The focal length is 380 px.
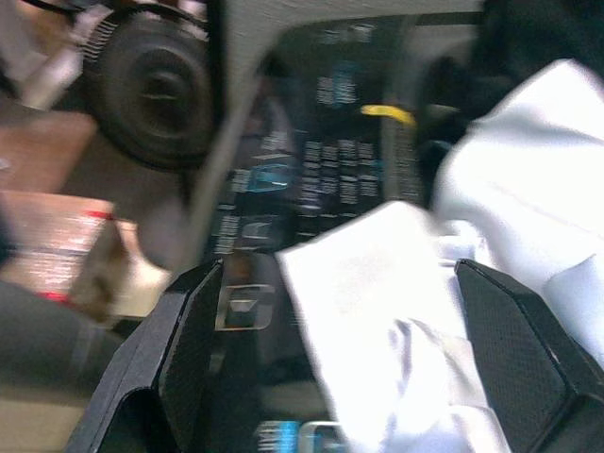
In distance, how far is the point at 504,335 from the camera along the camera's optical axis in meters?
0.084

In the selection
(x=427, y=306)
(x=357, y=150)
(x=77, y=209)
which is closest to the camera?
(x=427, y=306)

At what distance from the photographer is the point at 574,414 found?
66 millimetres

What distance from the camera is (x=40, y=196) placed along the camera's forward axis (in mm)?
850

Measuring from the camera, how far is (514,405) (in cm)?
7.9

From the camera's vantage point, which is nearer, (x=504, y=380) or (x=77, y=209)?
(x=504, y=380)

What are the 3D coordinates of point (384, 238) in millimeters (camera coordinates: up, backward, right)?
(-5, -125, 27)

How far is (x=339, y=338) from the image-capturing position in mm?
104

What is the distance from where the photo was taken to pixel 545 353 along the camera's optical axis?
70mm

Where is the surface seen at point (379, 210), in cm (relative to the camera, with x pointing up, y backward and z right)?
(0.4, -13.4, 2.7)

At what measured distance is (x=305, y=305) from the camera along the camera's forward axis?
0.112 meters

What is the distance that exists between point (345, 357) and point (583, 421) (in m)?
0.051

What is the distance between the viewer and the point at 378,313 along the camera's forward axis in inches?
4.21

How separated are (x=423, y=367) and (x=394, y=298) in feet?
0.069

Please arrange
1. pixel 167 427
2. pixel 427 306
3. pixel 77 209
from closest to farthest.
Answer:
pixel 167 427
pixel 427 306
pixel 77 209

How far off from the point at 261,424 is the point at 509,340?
6.7 centimetres

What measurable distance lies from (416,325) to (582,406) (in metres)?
0.042

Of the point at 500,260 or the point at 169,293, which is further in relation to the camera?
the point at 500,260

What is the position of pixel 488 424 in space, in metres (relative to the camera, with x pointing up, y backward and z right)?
(-0.048, -0.090, 0.044)

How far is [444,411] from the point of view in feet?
0.294

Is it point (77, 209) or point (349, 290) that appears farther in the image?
point (77, 209)

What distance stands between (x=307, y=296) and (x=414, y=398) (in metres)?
0.039

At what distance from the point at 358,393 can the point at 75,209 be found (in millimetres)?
918
